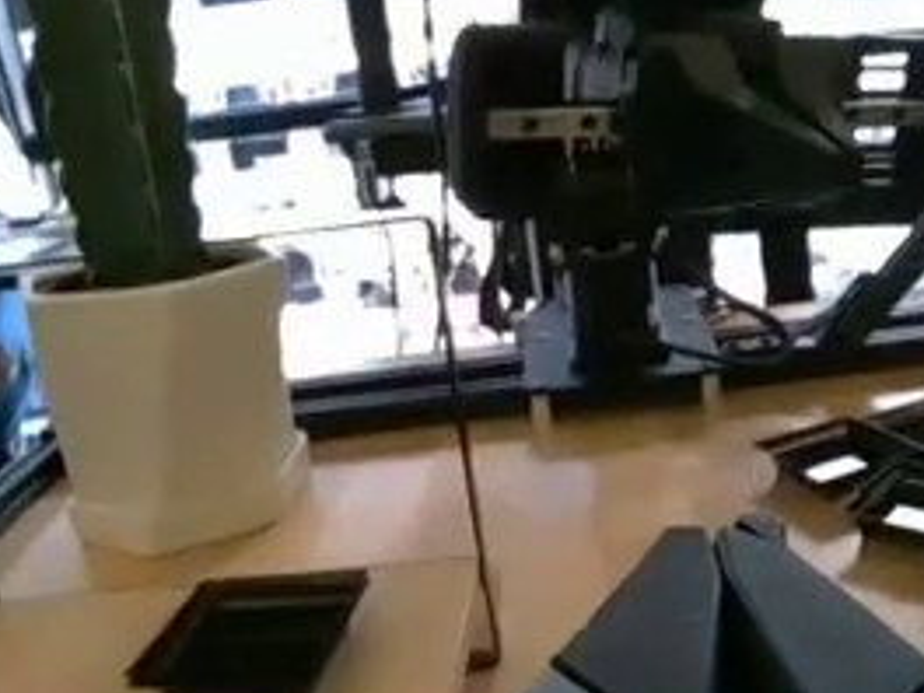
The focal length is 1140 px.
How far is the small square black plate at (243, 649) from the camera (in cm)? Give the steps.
True size ~ 7.3 cm
Edge pixels: (147, 644), (339, 637)
Size in pixels = sqrt((339 - 147)**2 + (644 - 637)**2) = 192 px
Depth = focal length * true size / size in pixels = 1140 * 7.3 / 192 = 43.3 cm
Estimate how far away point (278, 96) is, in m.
3.121
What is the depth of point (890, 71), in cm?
40.6
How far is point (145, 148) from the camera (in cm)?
55.5
